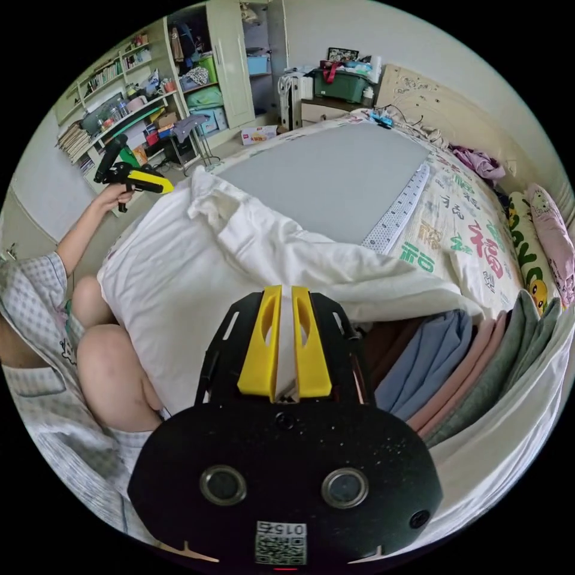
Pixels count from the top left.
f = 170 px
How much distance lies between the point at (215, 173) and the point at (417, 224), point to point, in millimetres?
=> 711 mm.
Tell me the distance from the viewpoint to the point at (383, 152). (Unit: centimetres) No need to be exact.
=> 59 cm.
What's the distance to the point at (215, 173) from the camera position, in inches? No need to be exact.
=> 20 in.
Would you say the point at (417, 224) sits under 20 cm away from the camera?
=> No.
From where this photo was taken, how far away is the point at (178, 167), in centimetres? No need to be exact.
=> 171 cm.
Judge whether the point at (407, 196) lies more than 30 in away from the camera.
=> No.
